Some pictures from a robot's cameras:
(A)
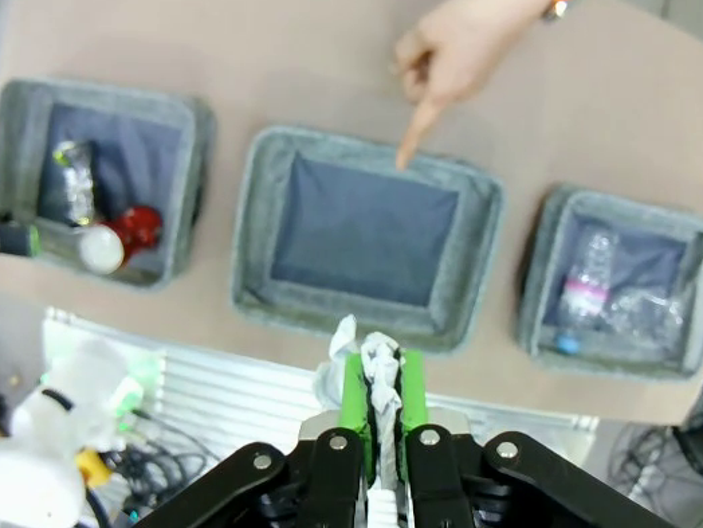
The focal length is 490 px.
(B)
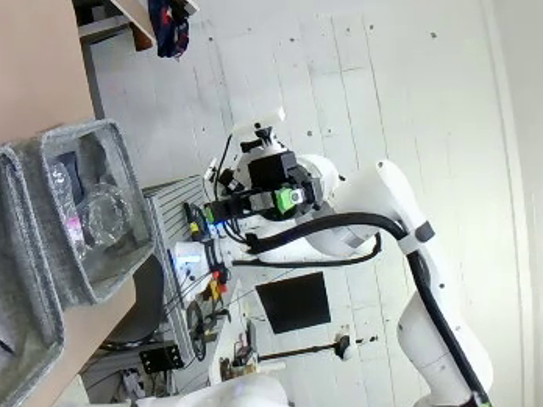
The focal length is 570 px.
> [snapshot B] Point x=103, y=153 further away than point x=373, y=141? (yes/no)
No
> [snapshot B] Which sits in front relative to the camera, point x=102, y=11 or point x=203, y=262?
Point x=203, y=262
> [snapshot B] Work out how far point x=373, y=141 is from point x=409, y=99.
0.341 metres
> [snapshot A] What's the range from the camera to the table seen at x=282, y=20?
0.544 metres
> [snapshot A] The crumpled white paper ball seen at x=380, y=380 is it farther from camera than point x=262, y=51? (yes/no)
No
